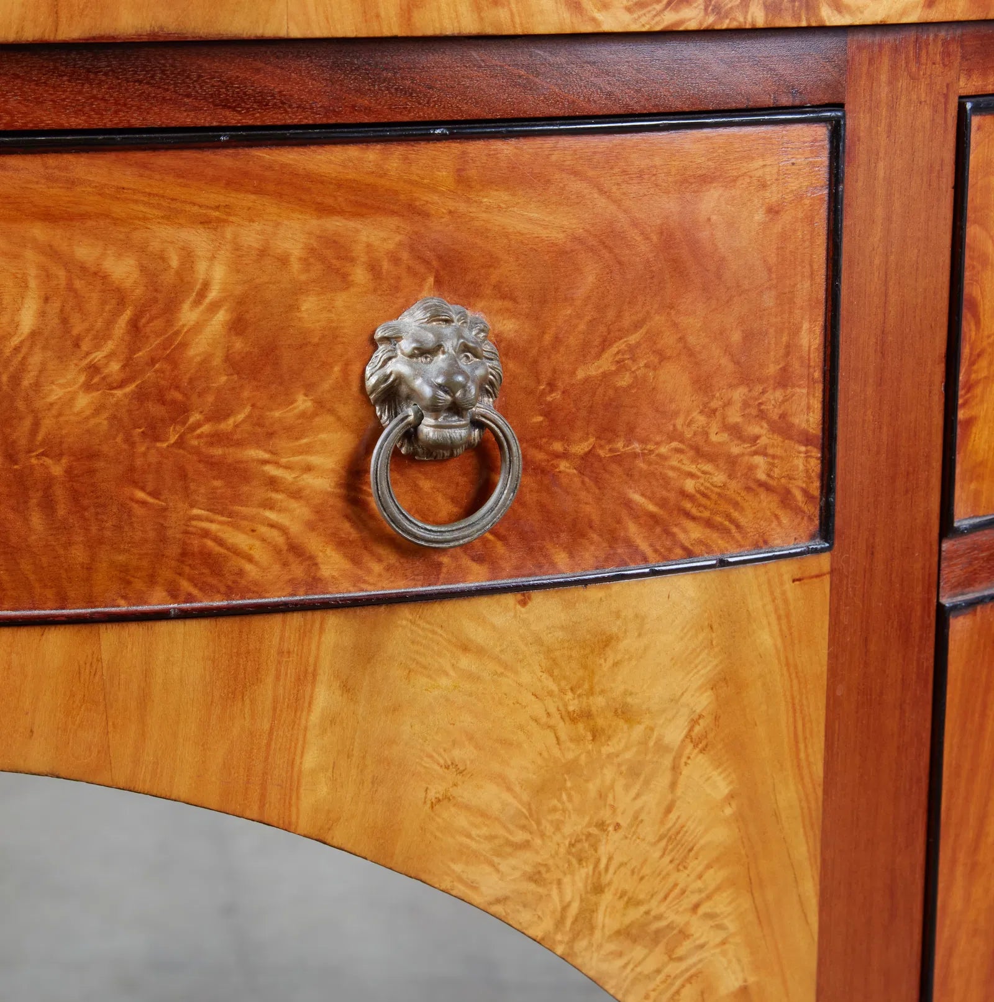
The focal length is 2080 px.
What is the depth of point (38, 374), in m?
0.621
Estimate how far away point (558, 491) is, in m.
0.667
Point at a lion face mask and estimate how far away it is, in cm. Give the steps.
Position in the image: (434, 376)
Edge pixels: (432, 297), (436, 458)
Apparent size = √((436 − 432)² + (458 − 297)²) = 161 px
Physical size ≈ 4.9 cm
Depth = focal length × physical size / apparent size = 2080 × 4.9 / 161 = 63.3 cm
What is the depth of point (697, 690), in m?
0.702
